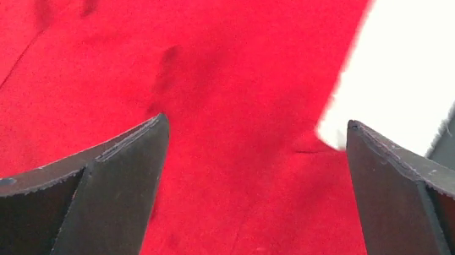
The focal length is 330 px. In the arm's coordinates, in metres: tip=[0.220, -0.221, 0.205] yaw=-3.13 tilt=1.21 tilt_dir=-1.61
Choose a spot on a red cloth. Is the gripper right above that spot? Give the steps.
Red cloth: pixel (204, 4)
Spot straight below the gripper: (237, 165)
Gap right in the image ≈ -0.045 m
Gap up in the image ≈ 0.175 m
Image right, in the arm's axes = (cos(yaw), sin(yaw)) = (cos(-3.13), sin(-3.13)) = (-1.000, -0.012)
Image up, in the arm's axes = (-sin(yaw), cos(yaw)) = (0.012, -1.000)
Move = gap right · image right + gap up · image up = -0.045 · (-1.000, -0.012) + 0.175 · (0.012, -1.000) = (0.047, -0.174) m
New position = tip + move = (0.220, -0.221) + (0.047, -0.174) = (0.267, -0.395) m
Length of the move = √(0.047² + (-0.174)²) = 0.180 m
Lined up (within 0.02 m)? 0.180 ≥ 0.02, so no
